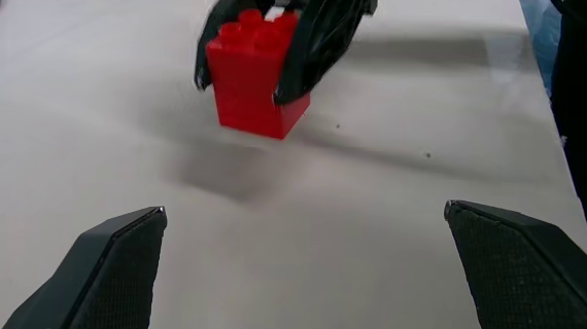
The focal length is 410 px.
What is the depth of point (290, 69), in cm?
14.4
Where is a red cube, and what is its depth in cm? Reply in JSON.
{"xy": [246, 55], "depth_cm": 14.7}
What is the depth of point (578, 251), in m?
0.067
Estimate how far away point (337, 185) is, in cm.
18.8
